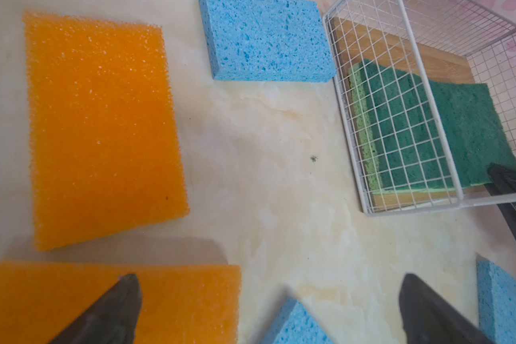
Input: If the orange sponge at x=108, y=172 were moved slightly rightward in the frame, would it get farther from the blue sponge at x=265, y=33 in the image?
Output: No.
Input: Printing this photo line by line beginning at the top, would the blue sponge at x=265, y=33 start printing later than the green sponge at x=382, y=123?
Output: No.
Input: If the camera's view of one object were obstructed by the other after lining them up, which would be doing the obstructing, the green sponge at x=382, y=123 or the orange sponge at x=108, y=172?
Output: The orange sponge.
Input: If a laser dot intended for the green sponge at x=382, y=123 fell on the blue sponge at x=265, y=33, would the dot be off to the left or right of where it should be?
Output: Left.
